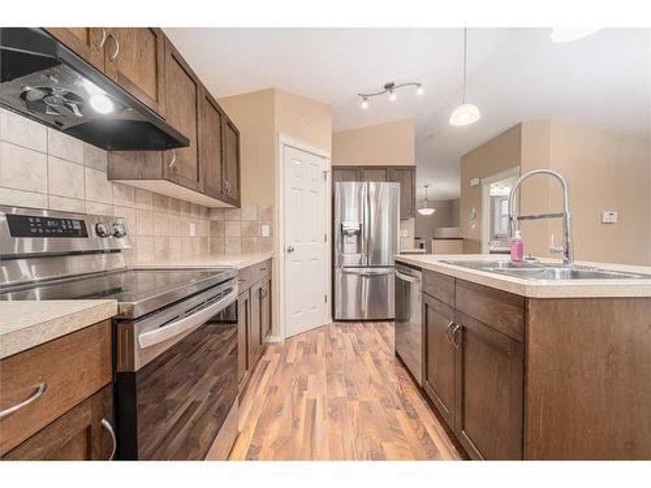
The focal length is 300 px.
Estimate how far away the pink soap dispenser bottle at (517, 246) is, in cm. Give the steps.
Opposite edges: (517, 230), (516, 262)
Physical span ≈ 17.5 cm
Apparent span = √((517 − 516)² + (262 − 230)²) = 32 px
Depth = focal length × physical span ÷ apparent span = 300 × 17.5 ÷ 32 = 164.1 cm
